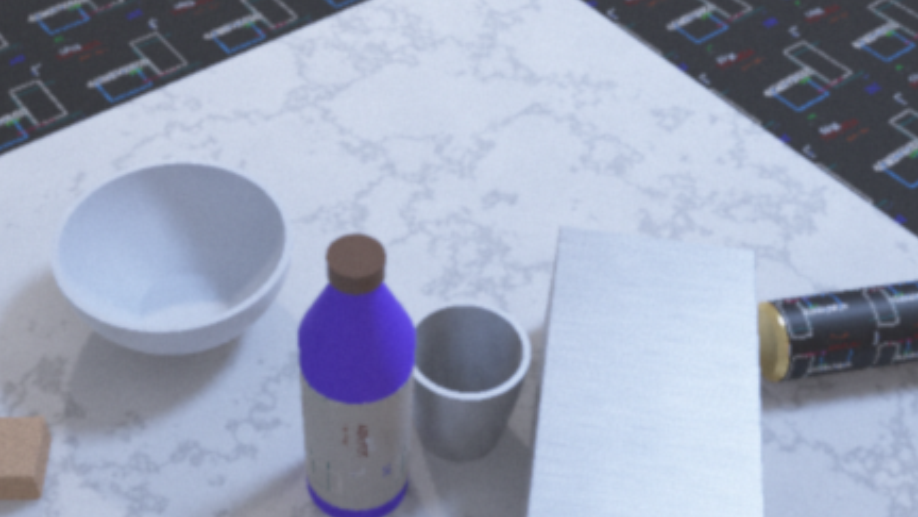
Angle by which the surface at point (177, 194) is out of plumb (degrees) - 24°
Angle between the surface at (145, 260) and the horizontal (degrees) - 40°
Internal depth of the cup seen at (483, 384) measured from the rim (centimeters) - 7.7 cm
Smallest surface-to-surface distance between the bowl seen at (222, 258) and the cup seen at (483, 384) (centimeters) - 9.4 cm
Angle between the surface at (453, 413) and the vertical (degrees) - 5°
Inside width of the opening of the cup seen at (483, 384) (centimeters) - 6.8 cm
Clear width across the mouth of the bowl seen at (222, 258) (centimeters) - 14.7 cm
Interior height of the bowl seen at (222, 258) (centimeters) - 6.5 cm
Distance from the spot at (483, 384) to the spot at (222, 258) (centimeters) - 20.9 cm
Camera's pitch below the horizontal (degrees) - 46°
